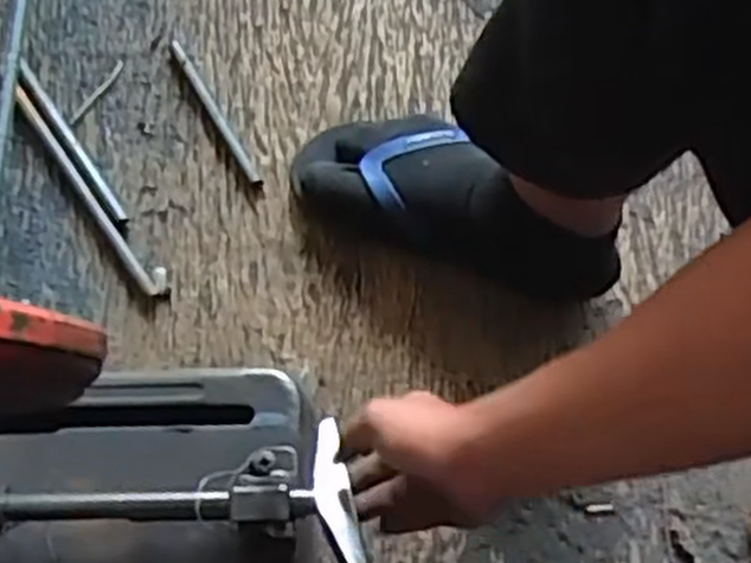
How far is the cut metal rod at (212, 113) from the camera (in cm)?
77.9
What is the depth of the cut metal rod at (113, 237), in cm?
76.1
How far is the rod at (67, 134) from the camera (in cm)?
77.7
